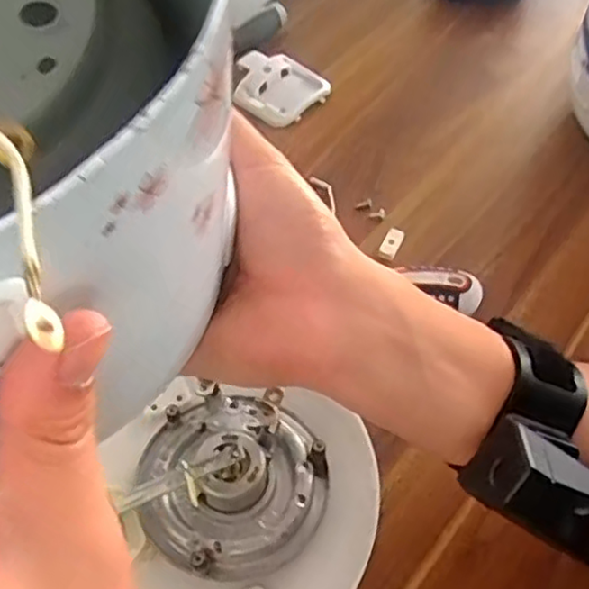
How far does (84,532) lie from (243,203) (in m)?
0.15

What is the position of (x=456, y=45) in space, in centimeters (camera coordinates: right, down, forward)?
(15.5, -23.8, 64.6)

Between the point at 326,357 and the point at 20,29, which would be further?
the point at 326,357

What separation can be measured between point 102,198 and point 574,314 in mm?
400

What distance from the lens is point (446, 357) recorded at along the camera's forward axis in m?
0.27

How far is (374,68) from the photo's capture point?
24.60 inches

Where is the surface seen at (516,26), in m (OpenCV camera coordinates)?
(0.215, -0.260, 0.654)

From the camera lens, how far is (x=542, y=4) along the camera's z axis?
0.66 metres

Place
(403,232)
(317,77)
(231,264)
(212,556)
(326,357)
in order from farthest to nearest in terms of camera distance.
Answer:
(317,77)
(403,232)
(212,556)
(231,264)
(326,357)

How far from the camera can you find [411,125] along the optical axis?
0.59 metres

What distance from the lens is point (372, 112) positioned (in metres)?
0.59

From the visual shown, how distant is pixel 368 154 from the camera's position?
1.842 feet

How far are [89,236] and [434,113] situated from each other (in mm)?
504

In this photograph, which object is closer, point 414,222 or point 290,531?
point 290,531

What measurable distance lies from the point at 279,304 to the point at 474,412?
93 millimetres

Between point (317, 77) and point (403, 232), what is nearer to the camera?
point (403, 232)

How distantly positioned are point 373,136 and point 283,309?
0.36 metres

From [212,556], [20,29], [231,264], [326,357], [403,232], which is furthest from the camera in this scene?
[403,232]

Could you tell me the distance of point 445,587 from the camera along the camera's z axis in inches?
14.55

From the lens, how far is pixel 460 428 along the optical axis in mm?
275

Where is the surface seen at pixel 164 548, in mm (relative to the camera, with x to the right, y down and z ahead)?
(-71, 139, 361)

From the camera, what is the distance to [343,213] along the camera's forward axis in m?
0.53

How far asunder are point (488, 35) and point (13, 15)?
563mm
